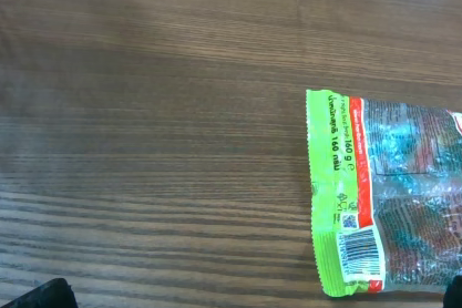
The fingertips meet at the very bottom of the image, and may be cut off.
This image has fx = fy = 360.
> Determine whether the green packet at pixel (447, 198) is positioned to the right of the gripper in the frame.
yes
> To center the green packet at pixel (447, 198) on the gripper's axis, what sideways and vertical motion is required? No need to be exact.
right 109 mm, down 36 mm
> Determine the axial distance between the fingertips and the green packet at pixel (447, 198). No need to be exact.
112 mm
